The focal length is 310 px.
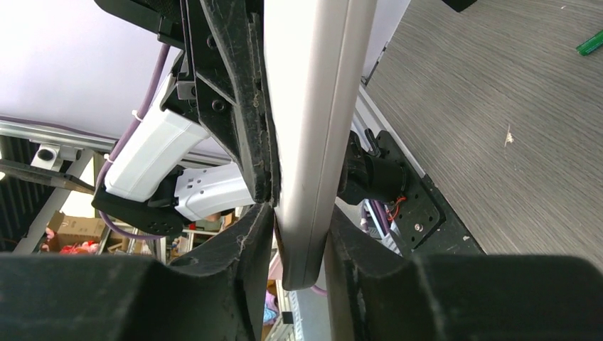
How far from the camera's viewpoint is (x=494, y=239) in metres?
0.310

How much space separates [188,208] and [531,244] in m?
0.385

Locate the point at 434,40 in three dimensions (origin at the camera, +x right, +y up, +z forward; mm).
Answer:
(191, 191, 446)

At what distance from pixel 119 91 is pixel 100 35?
105mm

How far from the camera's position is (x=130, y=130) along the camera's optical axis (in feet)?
1.119

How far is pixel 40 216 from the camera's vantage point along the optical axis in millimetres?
3391

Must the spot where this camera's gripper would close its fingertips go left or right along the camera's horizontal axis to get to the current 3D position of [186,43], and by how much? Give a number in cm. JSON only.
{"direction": "left", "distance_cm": 5.5}

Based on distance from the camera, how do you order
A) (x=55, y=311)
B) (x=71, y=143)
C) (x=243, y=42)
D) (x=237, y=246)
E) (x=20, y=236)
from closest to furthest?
(x=55, y=311), (x=237, y=246), (x=243, y=42), (x=71, y=143), (x=20, y=236)

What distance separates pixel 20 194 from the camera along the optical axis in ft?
10.233

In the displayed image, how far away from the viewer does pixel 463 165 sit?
0.361m

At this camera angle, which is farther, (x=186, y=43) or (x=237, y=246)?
(x=186, y=43)

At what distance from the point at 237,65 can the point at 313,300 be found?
0.629 metres

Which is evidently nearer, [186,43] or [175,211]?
[186,43]

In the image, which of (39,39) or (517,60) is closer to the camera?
(517,60)

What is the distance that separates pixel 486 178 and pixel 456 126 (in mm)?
80

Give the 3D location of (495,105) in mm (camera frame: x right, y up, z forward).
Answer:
(212, 73, 335)

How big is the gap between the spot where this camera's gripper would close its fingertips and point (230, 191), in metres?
0.267

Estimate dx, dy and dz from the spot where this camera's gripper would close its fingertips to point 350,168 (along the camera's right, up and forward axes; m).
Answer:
(0.062, 0.021, 0.230)

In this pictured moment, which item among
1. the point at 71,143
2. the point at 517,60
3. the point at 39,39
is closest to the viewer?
the point at 517,60

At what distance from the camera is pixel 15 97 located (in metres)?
0.585

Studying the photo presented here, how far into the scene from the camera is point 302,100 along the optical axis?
0.241 ft

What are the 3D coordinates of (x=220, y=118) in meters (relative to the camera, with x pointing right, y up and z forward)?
(-0.041, 0.026, 0.153)

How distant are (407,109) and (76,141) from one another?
2.160 ft

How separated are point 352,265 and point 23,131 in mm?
788

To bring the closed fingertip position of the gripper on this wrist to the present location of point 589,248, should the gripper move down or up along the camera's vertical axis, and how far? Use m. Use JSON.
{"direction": "down", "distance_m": 0.043}

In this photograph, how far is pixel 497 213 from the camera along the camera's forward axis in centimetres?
31.1

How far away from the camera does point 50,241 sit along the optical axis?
335.6 centimetres
